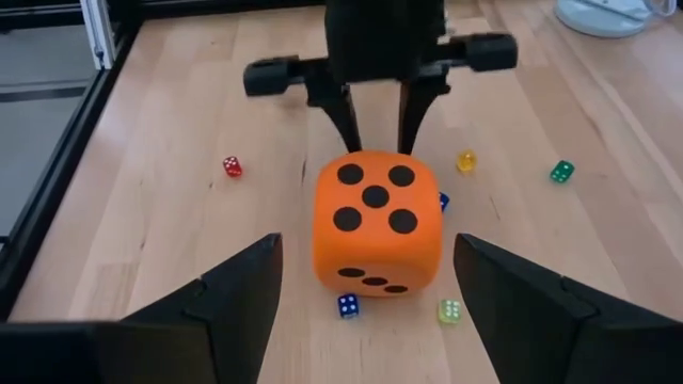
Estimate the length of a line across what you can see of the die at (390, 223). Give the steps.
Real size ≈ 7.4 cm
Edge pixels: (313, 223), (442, 223)
Size in the image = 442 - 313 = 129 px
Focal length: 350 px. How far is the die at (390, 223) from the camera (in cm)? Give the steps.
Distance from the camera = focal length · real size / size in the image = 350 · 7.4 / 129 = 20.1 cm
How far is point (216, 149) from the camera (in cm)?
34.8
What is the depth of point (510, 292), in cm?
7.8
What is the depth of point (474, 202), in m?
0.299
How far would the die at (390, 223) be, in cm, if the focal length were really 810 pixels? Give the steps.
Distance from the camera = focal length · real size / size in the image = 810 · 7.4 / 129 = 46.5 cm
